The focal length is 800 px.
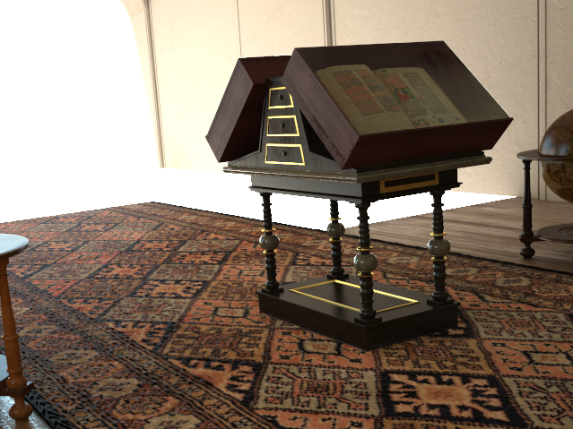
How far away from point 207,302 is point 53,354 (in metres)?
1.58

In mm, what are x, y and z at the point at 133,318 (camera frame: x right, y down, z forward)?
(-1232, 836, 6291)

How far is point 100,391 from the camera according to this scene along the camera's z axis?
4.67 metres

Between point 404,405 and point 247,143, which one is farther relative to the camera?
point 247,143

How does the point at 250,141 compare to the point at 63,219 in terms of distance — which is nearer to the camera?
the point at 250,141

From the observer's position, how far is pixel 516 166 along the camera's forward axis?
461 inches

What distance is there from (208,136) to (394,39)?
8.06 m

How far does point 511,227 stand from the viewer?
939cm

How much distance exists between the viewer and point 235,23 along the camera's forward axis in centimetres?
1759

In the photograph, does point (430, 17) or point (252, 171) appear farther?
point (430, 17)

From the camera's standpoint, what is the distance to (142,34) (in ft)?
70.7

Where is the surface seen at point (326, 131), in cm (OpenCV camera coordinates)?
(24, -50, 485)

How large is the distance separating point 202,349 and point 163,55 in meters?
16.4

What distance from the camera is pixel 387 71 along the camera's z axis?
5183mm

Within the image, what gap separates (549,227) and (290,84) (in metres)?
3.84

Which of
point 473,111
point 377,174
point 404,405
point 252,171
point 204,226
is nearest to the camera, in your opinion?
point 404,405

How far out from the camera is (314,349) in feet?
17.2

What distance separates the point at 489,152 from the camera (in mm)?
12091

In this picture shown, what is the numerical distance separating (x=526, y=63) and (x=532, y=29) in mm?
451

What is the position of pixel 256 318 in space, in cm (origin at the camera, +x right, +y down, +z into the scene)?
(-23, 80, 608)

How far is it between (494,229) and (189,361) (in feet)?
16.9

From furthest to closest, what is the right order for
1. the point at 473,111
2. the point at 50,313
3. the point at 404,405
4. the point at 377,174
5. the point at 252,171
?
1. the point at 50,313
2. the point at 252,171
3. the point at 473,111
4. the point at 377,174
5. the point at 404,405

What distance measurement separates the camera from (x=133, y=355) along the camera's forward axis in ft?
17.5
